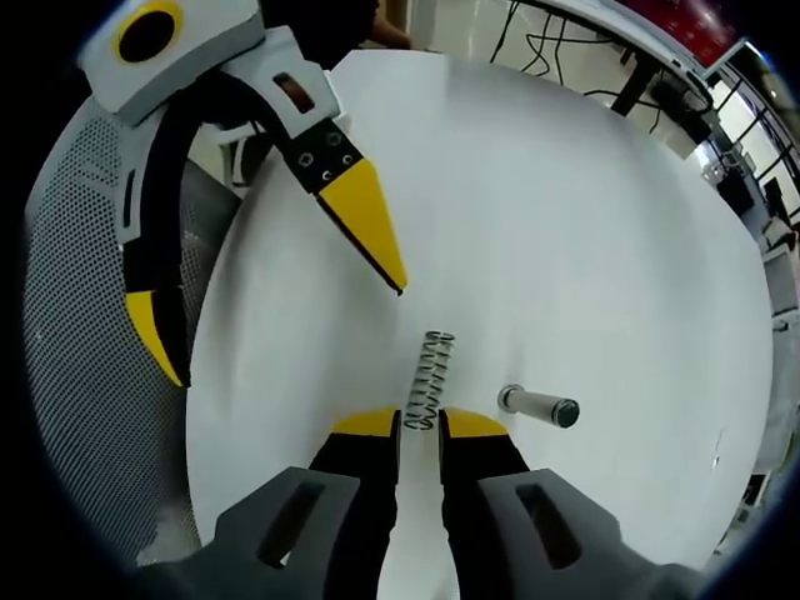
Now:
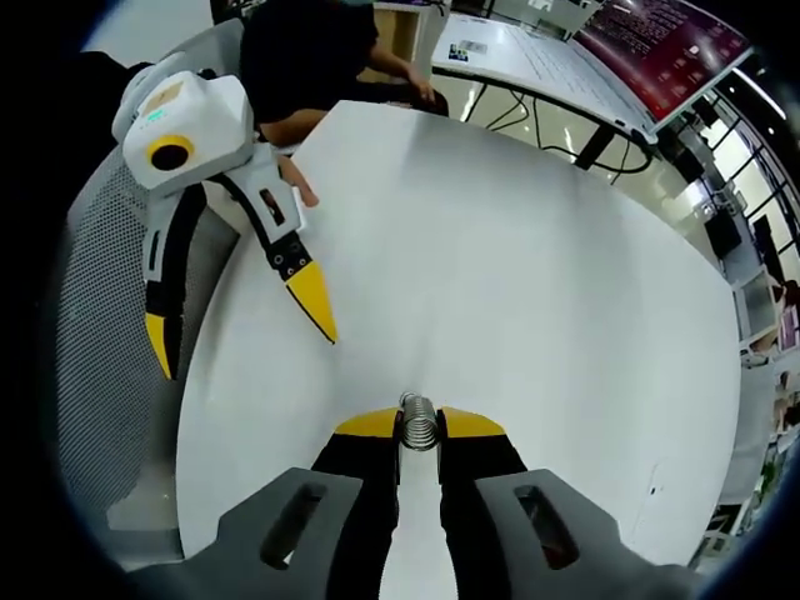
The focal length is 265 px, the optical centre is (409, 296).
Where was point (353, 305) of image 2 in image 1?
[418, 259]
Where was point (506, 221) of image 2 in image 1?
[573, 159]
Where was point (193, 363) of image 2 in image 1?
[194, 368]
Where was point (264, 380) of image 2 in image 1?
[296, 383]
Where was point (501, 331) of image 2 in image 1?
[599, 283]
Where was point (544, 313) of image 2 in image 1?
[631, 260]
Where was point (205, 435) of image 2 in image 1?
[222, 465]
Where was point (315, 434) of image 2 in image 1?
hidden
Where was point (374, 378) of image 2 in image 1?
[462, 359]
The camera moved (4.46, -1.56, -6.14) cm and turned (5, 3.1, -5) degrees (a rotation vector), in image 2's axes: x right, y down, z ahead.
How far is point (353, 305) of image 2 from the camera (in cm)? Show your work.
In image 1: (418, 259)
Lens distortion: small
Without the rotation = (418, 259) rotated by (-5, -3.1, 5) degrees = (406, 283)
Disparity in x = 406 - 353 = 53 px
Pixels from centre = 406 - 409 = -3 px
Depth = (focal length · move right - pixels from centre · move ahead) / disparity = (265 · 4.46 - (-3) · (-6.14)) / 53 = (1181.9 - 18.42) / 53 = 1163.48 / 53 = 22.0 cm
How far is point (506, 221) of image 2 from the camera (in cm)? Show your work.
In image 1: (573, 159)
Lens distortion: too large to triangulate
Depth by eye ≈ 26.3 cm
